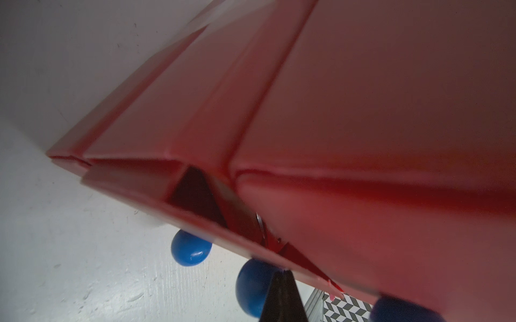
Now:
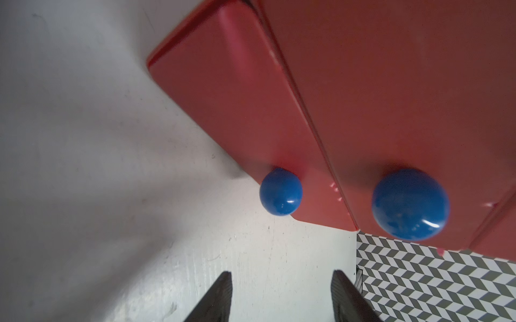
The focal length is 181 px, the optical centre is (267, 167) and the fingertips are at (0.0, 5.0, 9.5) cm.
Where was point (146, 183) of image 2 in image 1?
[58, 251]
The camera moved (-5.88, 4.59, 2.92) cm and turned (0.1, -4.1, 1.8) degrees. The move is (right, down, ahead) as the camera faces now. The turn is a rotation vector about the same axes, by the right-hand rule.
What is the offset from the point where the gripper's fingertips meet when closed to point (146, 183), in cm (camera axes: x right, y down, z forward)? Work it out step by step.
Match in image 1: (58, 251)
Lens distortion: small, but non-square pixels can throw off triangulation
Depth ≈ 9.3 cm
Right of the camera = (x - centre x) · depth / focal length = (146 - 267) · 9.3 / 181 = -6.2 cm
Down from the camera = (y - centre y) · depth / focal length = (183 - 167) · 9.3 / 181 = 0.8 cm
Offset = (right, down, depth) - fingertips = (-6.2, 0.8, 9.3) - (0.0, 5.0, 9.5) = (-6.2, -4.2, -0.2) cm
Would closing now pinch that exact spot? no
